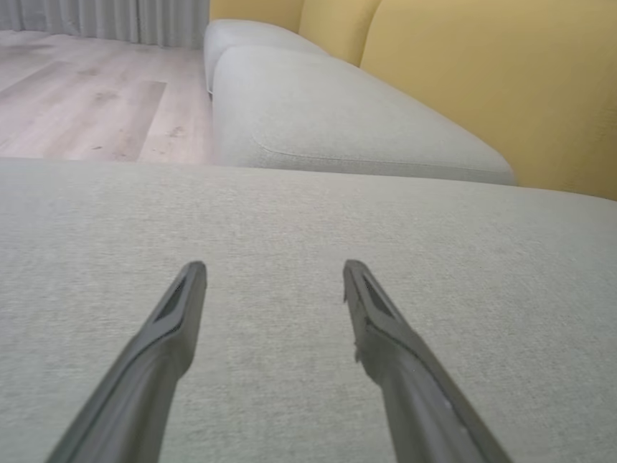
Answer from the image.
closer to camera (the spot at [316, 428] vs the spot at [109, 108]): The spot at [316, 428]
camera range to the spot at [357, 238]: 29.3 centimetres
distance the spot at [109, 108] to the spot at [31, 100]: 34.2 centimetres
the spot at [61, 0]–the spot at [316, 428] distance: 393.4 centimetres
